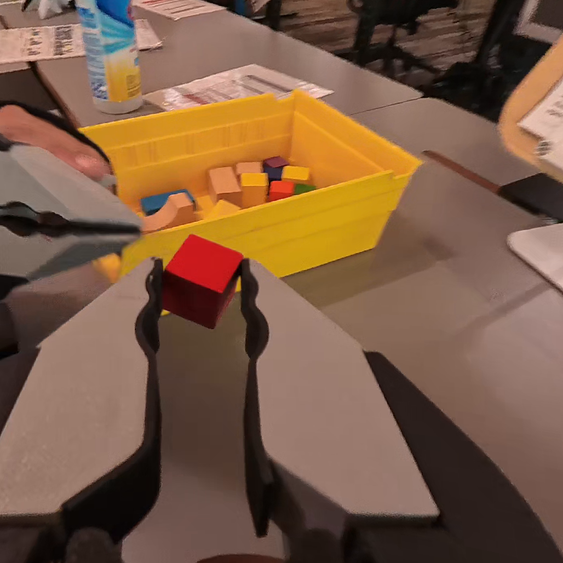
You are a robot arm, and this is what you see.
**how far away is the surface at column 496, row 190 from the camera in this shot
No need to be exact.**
25 inches.

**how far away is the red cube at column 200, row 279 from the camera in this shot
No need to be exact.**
5 inches.

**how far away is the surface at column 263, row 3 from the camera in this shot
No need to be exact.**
161 inches.

